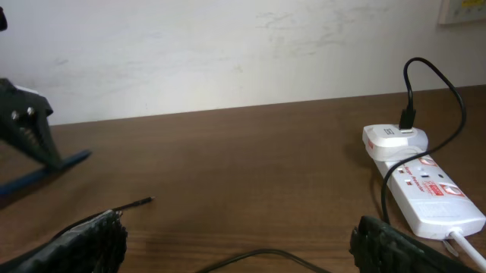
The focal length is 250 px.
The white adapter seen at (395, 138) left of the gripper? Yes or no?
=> No
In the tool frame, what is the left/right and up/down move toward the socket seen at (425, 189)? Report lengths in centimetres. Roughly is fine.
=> Right 21 centimetres, then down 10 centimetres
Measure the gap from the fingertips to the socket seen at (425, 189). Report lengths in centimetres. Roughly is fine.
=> 28 centimetres
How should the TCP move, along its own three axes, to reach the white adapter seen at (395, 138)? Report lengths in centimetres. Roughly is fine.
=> Right 20 centimetres, then down 6 centimetres, then forward 21 centimetres
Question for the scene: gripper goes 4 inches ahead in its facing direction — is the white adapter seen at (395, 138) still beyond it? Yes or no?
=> Yes
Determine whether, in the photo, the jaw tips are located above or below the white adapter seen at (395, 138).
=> Below
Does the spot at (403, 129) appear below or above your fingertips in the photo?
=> Above
